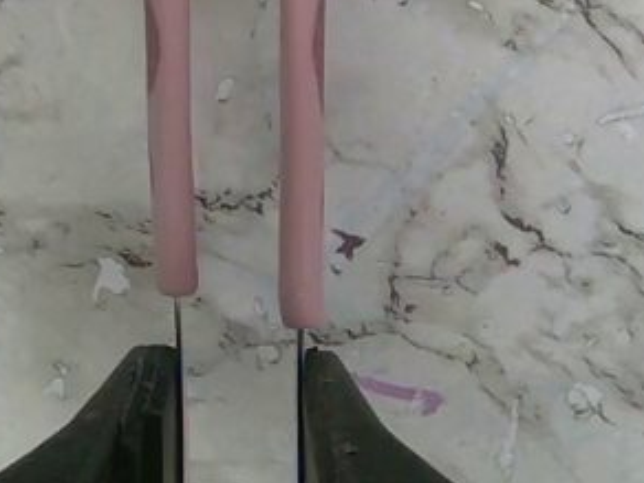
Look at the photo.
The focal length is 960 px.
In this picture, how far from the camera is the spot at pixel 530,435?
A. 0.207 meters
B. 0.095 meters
A
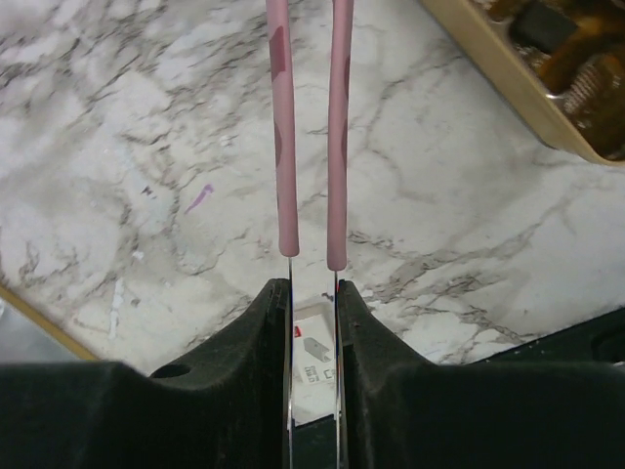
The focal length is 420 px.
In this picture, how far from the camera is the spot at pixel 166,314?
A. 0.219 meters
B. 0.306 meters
B
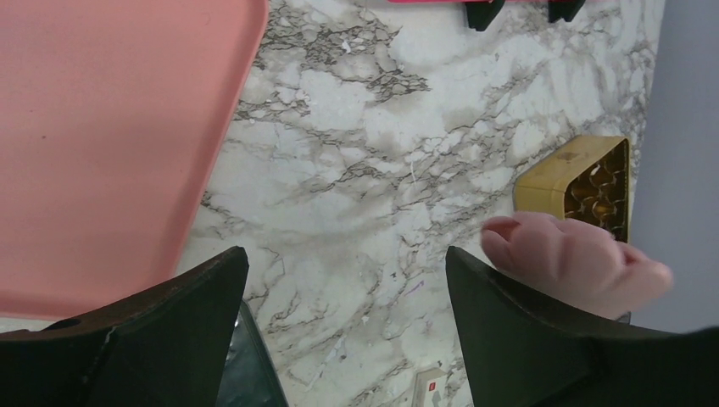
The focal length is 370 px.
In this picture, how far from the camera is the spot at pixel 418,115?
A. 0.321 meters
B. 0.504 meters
A
